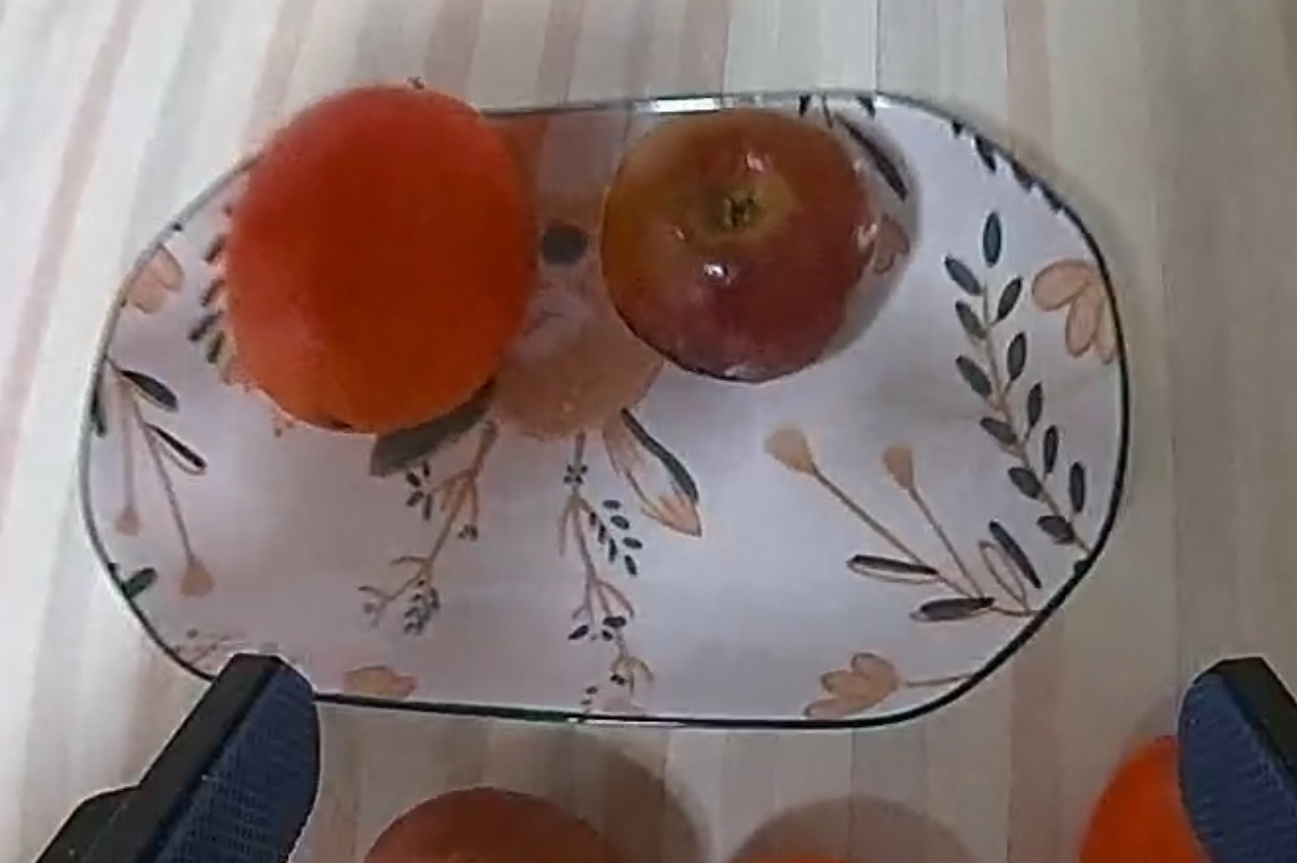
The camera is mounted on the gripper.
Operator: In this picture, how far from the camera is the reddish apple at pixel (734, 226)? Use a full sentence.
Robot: From the viewpoint of this photo, the reddish apple at pixel (734, 226) is 259 mm away.
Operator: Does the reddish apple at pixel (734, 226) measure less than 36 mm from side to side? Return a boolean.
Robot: false
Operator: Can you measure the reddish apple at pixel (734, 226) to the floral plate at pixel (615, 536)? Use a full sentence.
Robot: The segment joining the reddish apple at pixel (734, 226) and the floral plate at pixel (615, 536) has a length of 87 mm.
